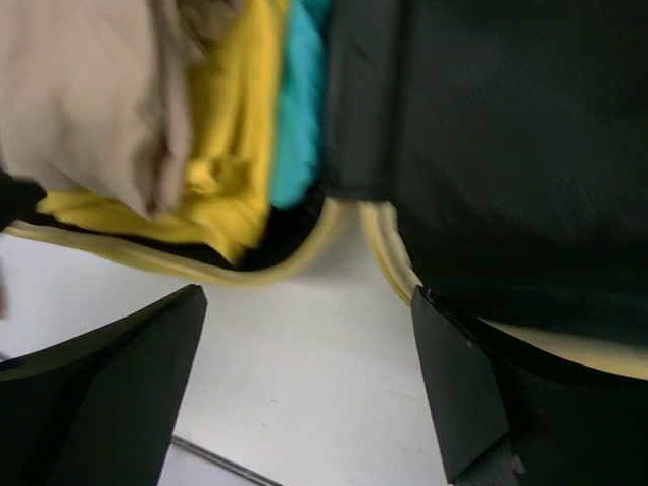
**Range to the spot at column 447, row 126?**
8.9 inches

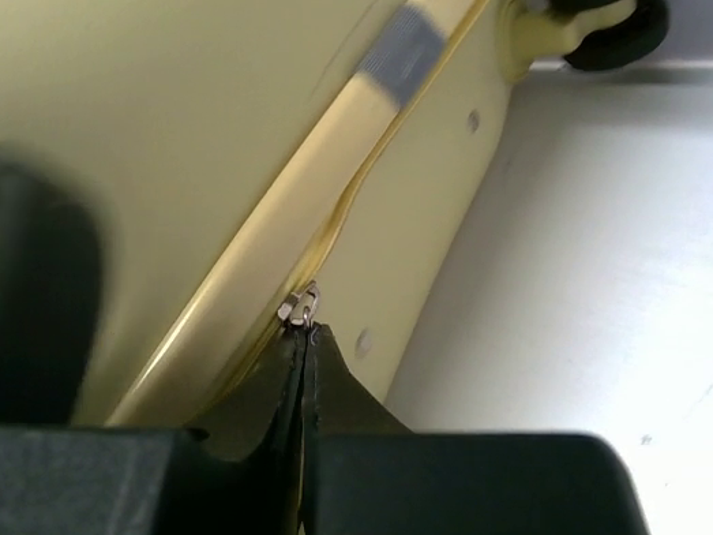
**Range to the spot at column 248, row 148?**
4.6 inches

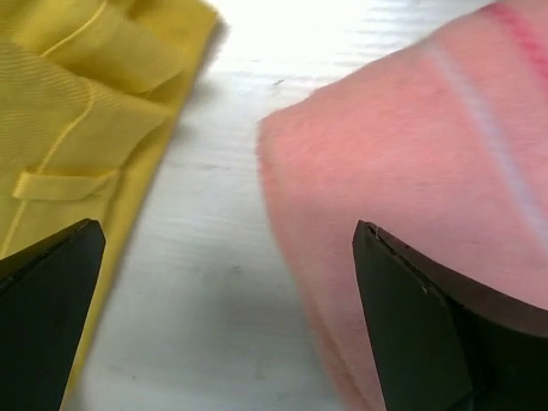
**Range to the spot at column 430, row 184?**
7.2 inches

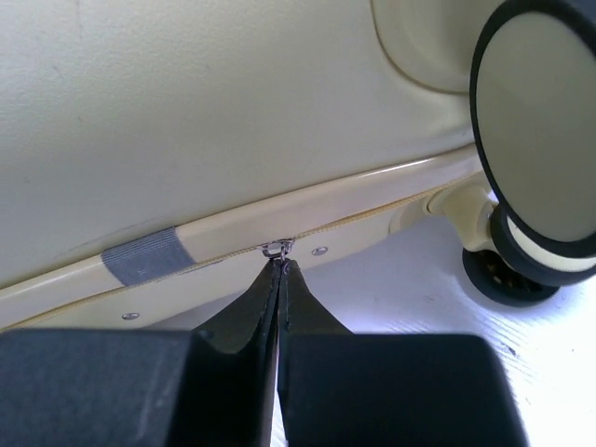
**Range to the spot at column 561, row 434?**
7.2 inches

